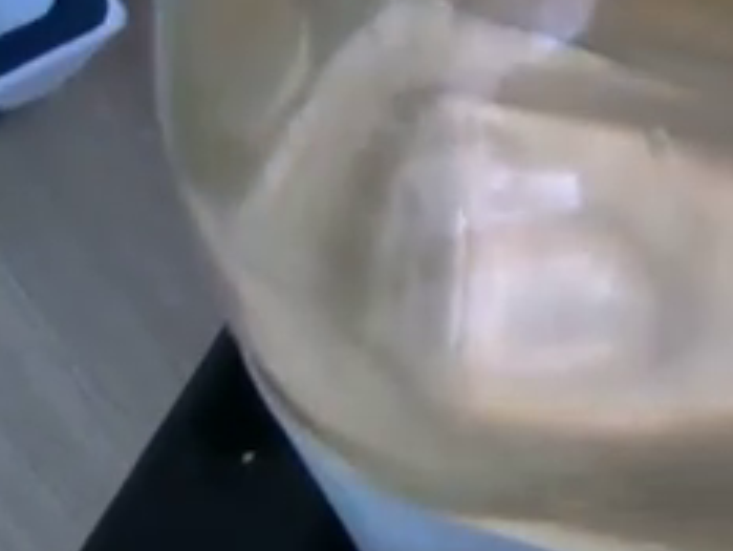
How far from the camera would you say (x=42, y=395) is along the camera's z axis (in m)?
0.393

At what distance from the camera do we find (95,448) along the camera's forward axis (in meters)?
0.400

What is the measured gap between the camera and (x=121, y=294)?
1.363 ft

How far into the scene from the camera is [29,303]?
0.397 meters

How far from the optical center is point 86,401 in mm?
402

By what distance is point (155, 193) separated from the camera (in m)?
0.431
